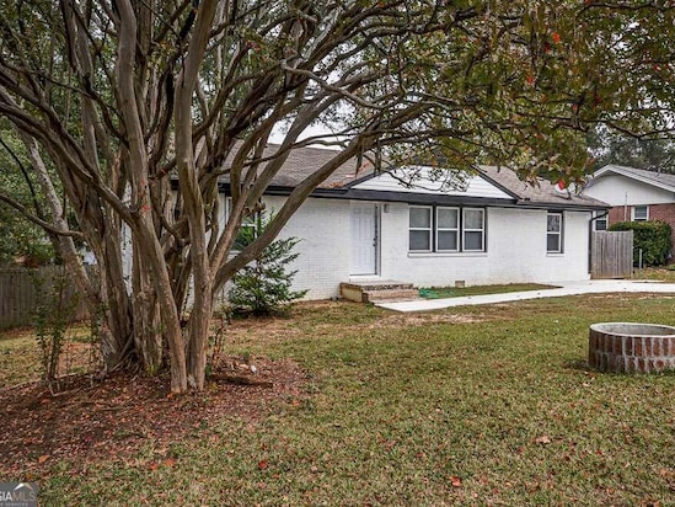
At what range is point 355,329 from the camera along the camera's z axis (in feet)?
27.5

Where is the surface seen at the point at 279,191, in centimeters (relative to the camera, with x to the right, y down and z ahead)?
(-131, -142, 1142)

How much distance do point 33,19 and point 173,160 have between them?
7.27 feet

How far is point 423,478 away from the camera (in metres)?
3.14

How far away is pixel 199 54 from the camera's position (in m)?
3.41

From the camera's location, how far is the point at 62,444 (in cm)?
372

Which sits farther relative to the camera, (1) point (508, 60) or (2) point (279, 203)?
(2) point (279, 203)

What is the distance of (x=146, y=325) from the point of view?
4.82m

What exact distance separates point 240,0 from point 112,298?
3.35m

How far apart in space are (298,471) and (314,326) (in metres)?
5.47

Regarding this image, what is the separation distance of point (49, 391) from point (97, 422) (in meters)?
0.97

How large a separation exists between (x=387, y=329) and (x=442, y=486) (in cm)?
529

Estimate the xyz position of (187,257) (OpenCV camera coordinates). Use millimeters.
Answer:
(-1431, 41, 4821)

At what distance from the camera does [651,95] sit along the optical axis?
3.94 metres

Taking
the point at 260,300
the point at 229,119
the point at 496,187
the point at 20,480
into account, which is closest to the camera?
the point at 20,480

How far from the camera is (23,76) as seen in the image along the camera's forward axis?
4529 millimetres

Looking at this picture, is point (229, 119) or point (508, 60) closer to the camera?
point (508, 60)

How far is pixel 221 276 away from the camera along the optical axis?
476 cm

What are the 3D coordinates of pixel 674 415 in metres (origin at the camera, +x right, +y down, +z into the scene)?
(2.75, 1.32, 3.97)

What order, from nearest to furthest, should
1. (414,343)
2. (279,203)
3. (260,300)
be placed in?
(414,343), (260,300), (279,203)

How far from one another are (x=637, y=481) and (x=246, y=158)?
3.87 metres

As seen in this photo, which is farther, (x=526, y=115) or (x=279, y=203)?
(x=279, y=203)

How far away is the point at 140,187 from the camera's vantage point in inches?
160
